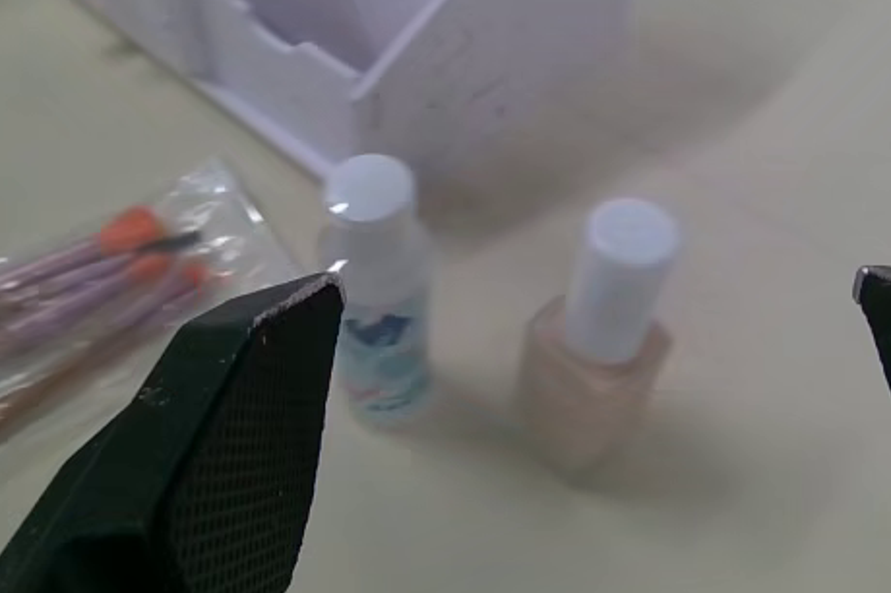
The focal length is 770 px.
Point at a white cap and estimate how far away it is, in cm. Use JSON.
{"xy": [632, 243], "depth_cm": 18.5}
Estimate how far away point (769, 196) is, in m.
0.366
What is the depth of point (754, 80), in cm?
42.7
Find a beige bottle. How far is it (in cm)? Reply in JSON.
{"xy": [597, 343], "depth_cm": 20.8}
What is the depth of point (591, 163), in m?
0.366
